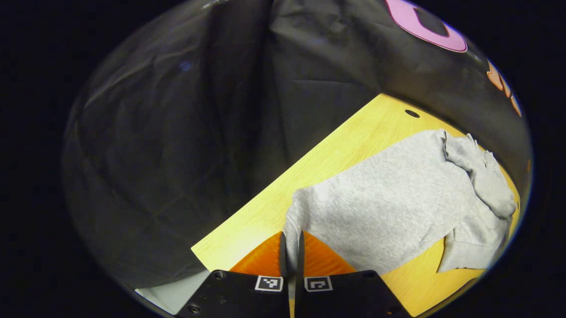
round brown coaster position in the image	Not in this picture.
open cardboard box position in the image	Can't see any open cardboard box.
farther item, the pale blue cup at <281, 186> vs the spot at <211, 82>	Not in view.
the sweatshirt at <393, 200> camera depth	142 mm.
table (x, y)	<353, 131>
